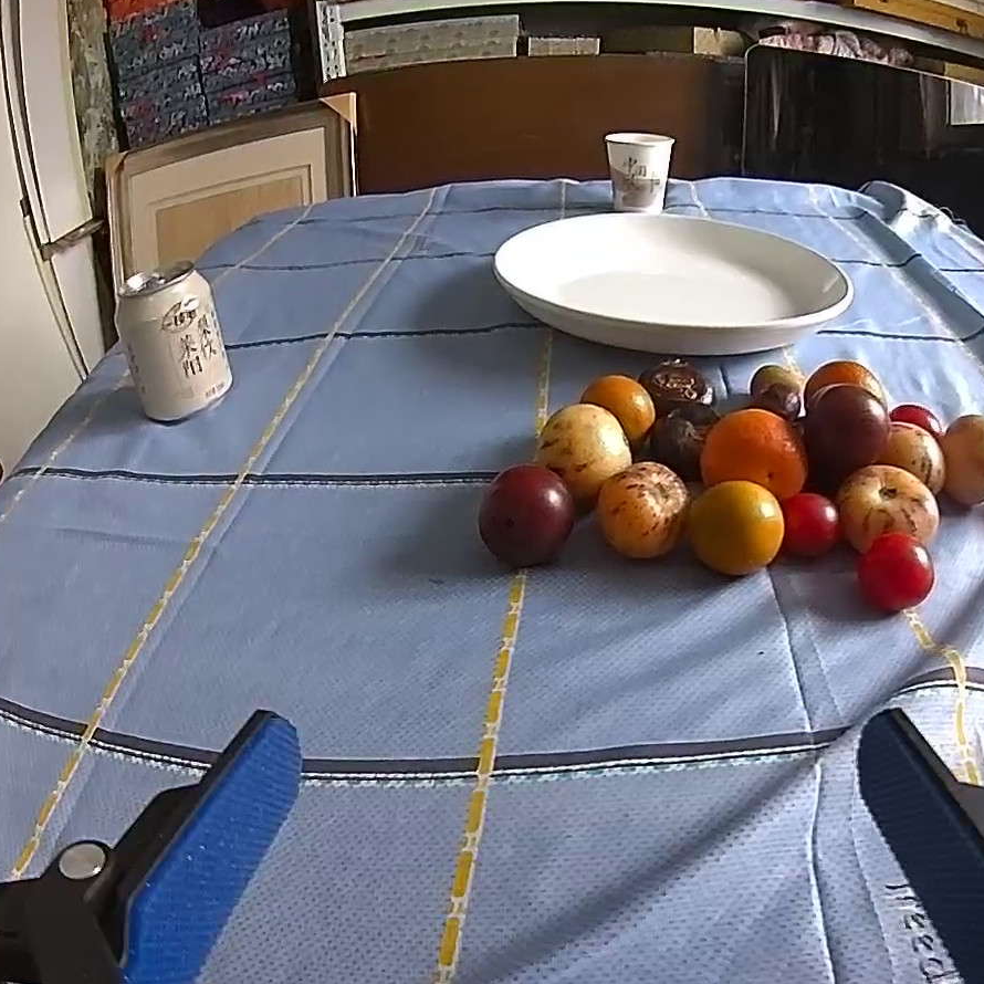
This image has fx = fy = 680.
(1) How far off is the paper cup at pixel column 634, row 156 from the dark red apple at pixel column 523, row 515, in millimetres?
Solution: 537 mm
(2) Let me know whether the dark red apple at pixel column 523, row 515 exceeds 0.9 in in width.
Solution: yes
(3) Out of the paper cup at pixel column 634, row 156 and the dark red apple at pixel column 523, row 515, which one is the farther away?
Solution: the paper cup
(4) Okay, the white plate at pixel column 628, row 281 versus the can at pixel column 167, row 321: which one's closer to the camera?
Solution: the can
